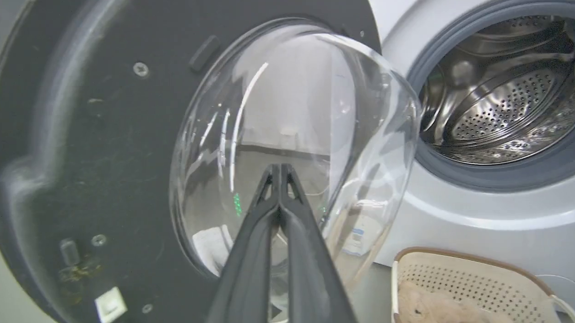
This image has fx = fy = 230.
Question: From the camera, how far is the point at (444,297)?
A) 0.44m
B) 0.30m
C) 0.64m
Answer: A

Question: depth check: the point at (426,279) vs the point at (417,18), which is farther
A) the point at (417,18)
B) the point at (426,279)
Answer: B

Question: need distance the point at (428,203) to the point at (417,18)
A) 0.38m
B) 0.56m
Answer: A

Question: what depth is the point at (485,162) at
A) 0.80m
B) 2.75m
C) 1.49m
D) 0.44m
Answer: D

